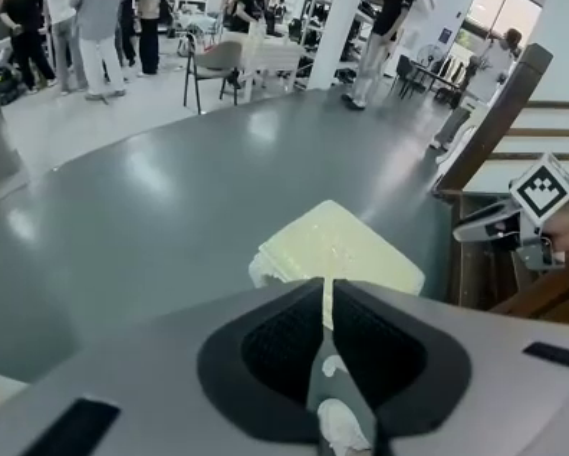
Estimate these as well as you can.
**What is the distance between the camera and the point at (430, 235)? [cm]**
113.4 centimeters

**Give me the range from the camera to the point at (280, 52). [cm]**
203.5 centimeters

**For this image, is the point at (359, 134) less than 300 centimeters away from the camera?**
yes

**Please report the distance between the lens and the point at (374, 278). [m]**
0.460 meters

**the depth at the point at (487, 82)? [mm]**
1318 millimeters

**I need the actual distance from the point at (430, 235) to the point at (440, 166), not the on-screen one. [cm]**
102.4 centimeters

